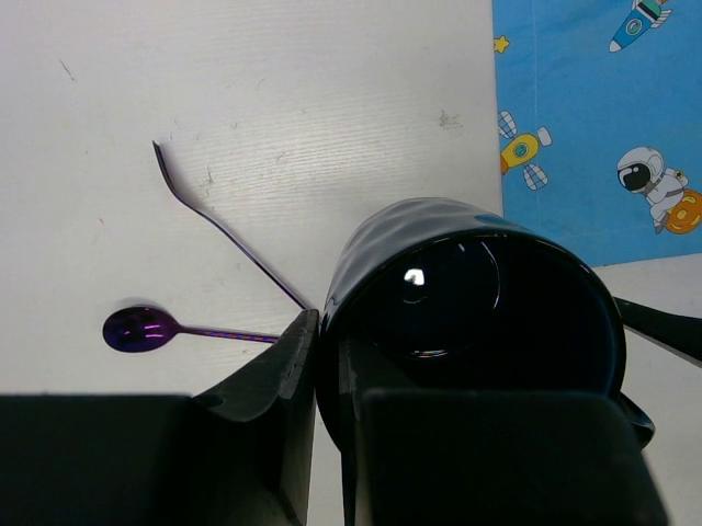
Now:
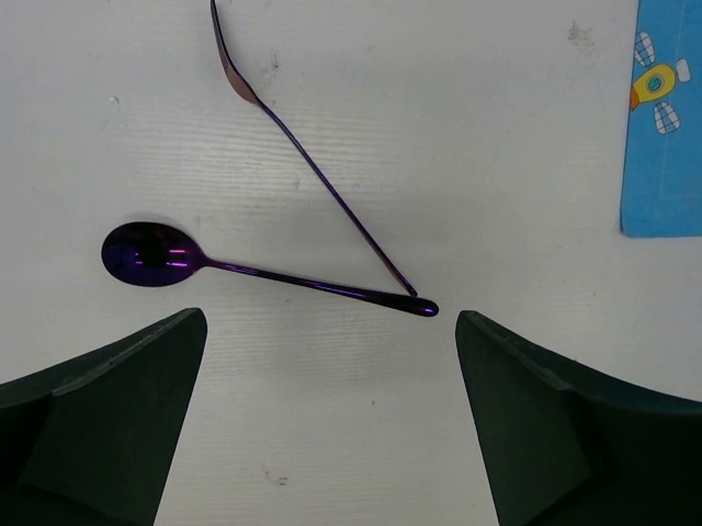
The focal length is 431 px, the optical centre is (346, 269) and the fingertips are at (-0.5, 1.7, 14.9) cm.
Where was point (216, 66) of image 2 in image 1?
[166, 188]
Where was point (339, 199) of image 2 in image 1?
[269, 275]
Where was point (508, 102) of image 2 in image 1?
[397, 181]
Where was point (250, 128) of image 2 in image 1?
[197, 230]
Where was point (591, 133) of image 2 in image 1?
[471, 197]
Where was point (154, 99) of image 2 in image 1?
[126, 217]
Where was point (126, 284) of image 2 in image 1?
[123, 352]
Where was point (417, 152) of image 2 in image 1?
[327, 230]
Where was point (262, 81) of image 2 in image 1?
[202, 193]
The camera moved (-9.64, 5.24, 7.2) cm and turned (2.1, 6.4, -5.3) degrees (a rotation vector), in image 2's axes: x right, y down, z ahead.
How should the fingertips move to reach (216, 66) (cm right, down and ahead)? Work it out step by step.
Match in image 1: (166, 188)
Lens distortion: small
Corrected for the turn = (166, 188) rotated by (-2.1, -6.4, 5.3) degrees = (116, 181)
Parallax in y = 181 - 66 = 115 px
Pixels from centre = 181 - 269 = -88 px
Depth = (focal length * move down - pixels from centre * move ahead) / parallax = (431 * 5.24 - (-88) * 7.2) / 115 = (2258.44 - (-633.6)) / 115 = 2892.04 / 115 = 25.1 cm
Right of the camera: about -7.7 cm
Down from the camera: about -12.0 cm
From the fingertips = (right, down, depth) - fingertips = (-7.7, -12.0, 25.1) - (-0.5, 1.7, 14.9) = (-7.2, -13.7, 10.2) cm
Between the fingers? no
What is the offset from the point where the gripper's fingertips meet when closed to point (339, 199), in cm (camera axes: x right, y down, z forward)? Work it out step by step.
Match in image 1: (269, 275)
Lens distortion: small
Corrected for the turn = (269, 275) rotated by (-2.1, -6.4, 5.3) degrees = (217, 282)
Parallax in x = 217 - 339 = -122 px
Pixels from centre = 217 - 346 = -129 px
Depth = (focal length * move right - pixels from centre * move ahead) / parallax = (431 * (-9.64) - (-129) * 7.2) / (-122) = (-4154.84 - (-928.8)) / (-122) = -3226.04 / (-122) = 26.4 cm
Right of the camera = (x - centre x) * depth / focal length = (339 - 346) * 26.4 / 431 = -0.4 cm
Down from the camera = (y - centre y) * depth / focal length = (199 - 269) * 26.4 / 431 = -4.3 cm
From the fingertips = (right, down, depth) - fingertips = (-0.4, -4.3, 26.4) - (-0.5, 1.7, 14.9) = (0.1, -6.0, 11.5) cm
Between the fingers? no
